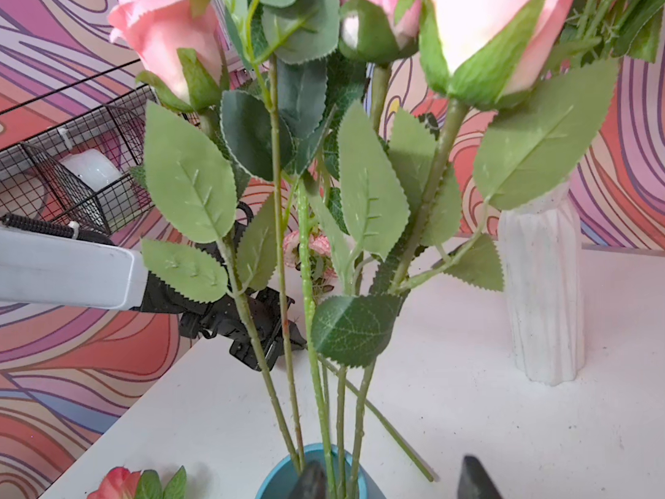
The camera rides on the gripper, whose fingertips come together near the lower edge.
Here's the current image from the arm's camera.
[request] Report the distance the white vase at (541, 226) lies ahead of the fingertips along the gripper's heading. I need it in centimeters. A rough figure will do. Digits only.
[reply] 30
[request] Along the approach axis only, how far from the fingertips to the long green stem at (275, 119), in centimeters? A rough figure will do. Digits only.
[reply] 12
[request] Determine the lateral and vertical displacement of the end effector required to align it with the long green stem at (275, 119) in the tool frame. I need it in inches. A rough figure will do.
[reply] 2 left, 2 up
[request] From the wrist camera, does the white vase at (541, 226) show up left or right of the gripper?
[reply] right
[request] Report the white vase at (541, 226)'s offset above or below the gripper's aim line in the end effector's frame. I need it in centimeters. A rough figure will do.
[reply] 7 down
